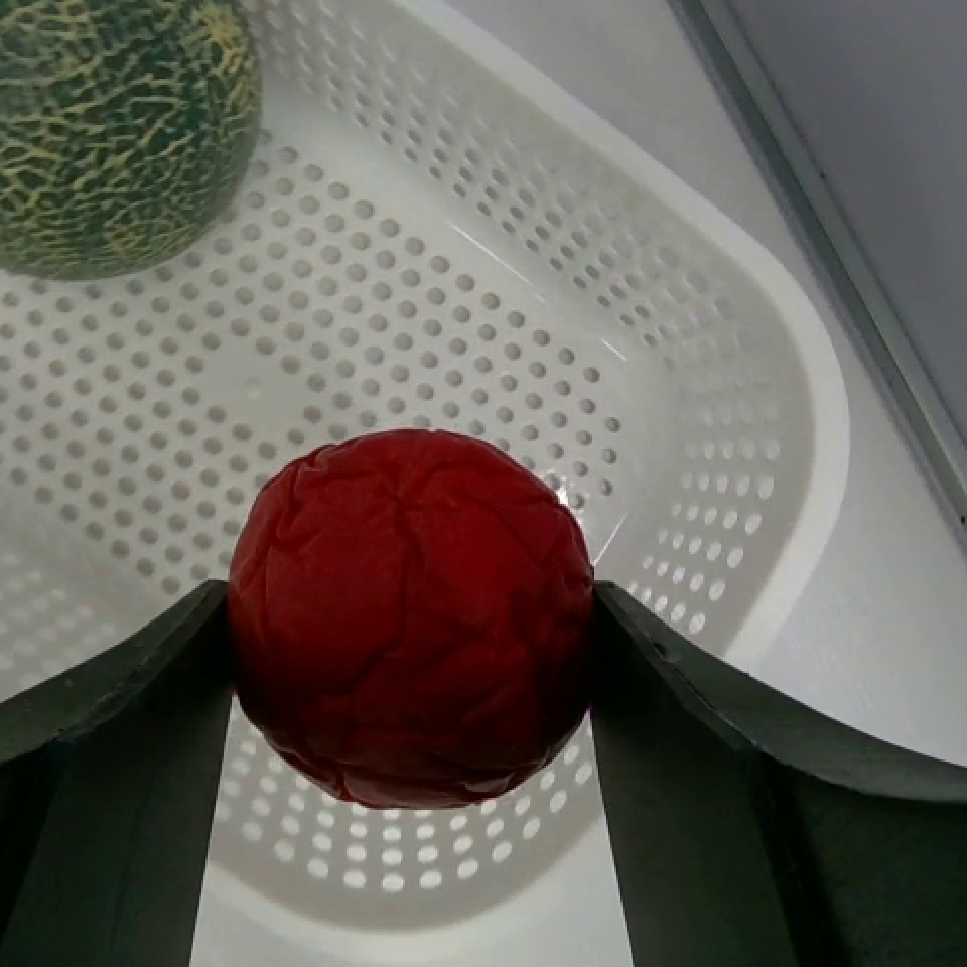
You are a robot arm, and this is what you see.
(1) What distance is the red ball at pixel 411,605 from the robot's fingertips? Tell me briefly.
Solution: The gap is 0.036m.
(2) What distance is the white perforated basket at pixel 677,401 from the robot's fingertips? Tell me briefly.
Solution: The gap is 0.177m.
(3) What distance is the grey-green melon at pixel 31,111 from the robot's fingertips? Tell me briefly.
Solution: The gap is 0.153m.
